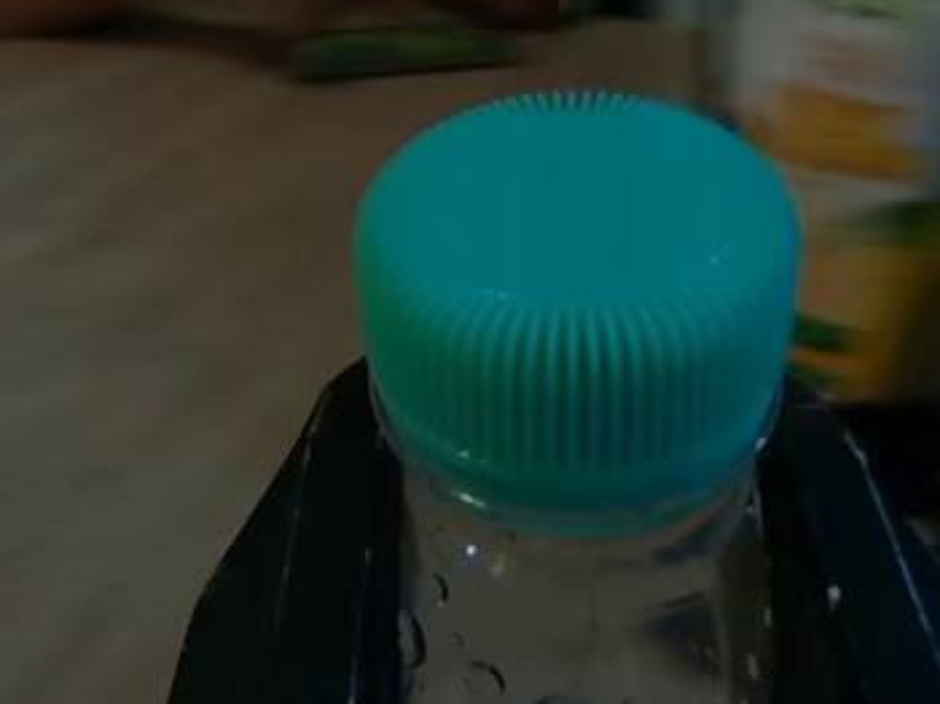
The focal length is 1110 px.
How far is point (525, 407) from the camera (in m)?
0.064
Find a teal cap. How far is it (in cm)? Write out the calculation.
Pixel: (576, 259)
Endpoints: (361, 311), (793, 311)
Apparent span = 793 - 361 = 432 px
True span ≈ 2.7 cm
Depth = focal length · true span / apparent span = 1110 · 2.7 / 432 = 6.9 cm
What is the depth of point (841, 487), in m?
0.078
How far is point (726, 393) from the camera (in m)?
0.066
